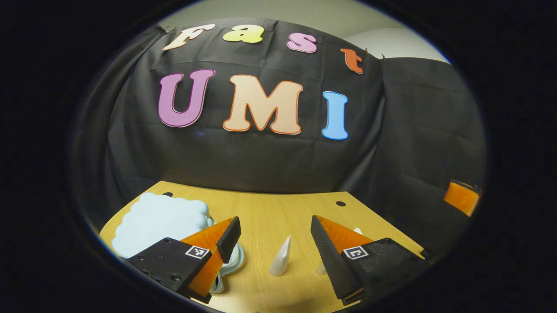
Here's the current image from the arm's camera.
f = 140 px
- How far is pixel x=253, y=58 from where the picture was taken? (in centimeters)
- 51.8 cm
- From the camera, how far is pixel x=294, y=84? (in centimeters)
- 56.9 cm
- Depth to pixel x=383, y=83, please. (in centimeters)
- 63.9 cm
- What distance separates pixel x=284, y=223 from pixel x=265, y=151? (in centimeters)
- 35.0 cm
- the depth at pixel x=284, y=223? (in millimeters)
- 458 mm
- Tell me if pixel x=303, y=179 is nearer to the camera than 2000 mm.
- yes
